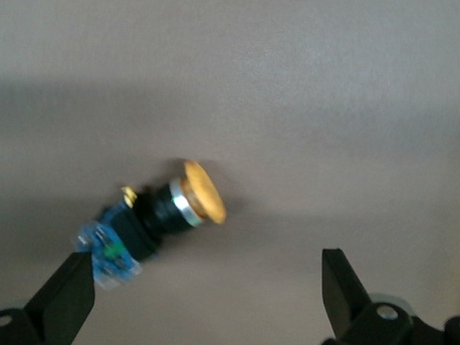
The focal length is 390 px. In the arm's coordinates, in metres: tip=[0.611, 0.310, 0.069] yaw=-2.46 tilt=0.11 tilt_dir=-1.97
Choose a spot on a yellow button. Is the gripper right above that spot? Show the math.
Yellow button: pixel (156, 220)
Where the gripper would land: (204, 222)
Offset right in the picture ~ -0.026 m
Offset up in the picture ~ 0.002 m
Picture right, in the arm's axes = (cos(yaw), sin(yaw)) = (cos(-2.46), sin(-2.46)) = (-0.777, -0.630)
Picture up, in the arm's axes = (-sin(yaw), cos(yaw)) = (0.630, -0.777)
Move = offset right * picture right + offset up * picture up = -0.026 * (-0.777, -0.630) + 0.002 * (0.630, -0.777) = (0.021, 0.015) m
Target = tip + move = (0.611, 0.310) + (0.021, 0.015) = (0.632, 0.325) m
Length of the move = sqrt(0.021**2 + 0.015**2) = 0.026 m
Lined up (within 0.02 m)? 0.026 >= 0.02, so no
